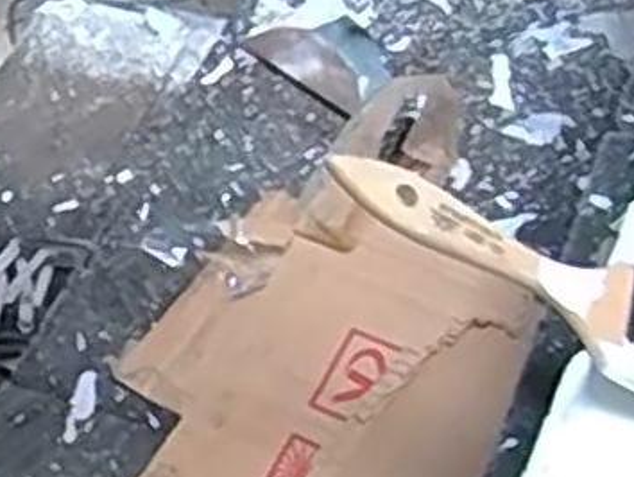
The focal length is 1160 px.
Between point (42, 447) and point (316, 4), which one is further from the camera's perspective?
point (316, 4)

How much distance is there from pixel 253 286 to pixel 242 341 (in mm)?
35

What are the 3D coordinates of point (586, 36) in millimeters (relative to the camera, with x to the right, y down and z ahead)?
(179, -134, 762)

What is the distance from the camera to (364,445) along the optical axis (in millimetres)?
606

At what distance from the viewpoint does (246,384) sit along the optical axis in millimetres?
629

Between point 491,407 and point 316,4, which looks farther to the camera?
point 316,4

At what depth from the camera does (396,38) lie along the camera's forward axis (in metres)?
0.784

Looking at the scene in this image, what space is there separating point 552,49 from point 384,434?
300 mm

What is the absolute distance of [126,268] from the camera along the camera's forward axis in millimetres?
701

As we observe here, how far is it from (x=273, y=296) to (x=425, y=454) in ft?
0.425

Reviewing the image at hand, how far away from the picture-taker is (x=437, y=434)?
0.605 meters

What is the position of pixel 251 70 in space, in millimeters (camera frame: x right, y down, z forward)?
(-42, -110, 782)

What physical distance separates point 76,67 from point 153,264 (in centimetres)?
38.3

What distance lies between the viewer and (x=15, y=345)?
2.689 feet

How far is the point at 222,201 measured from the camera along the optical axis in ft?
2.369

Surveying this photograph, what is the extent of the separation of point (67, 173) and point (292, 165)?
0.295 m

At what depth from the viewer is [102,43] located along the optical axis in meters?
1.046

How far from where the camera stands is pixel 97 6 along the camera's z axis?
1.065 meters

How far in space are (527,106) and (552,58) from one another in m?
0.043

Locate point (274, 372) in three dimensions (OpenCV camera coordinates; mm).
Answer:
(-23, 73, 633)
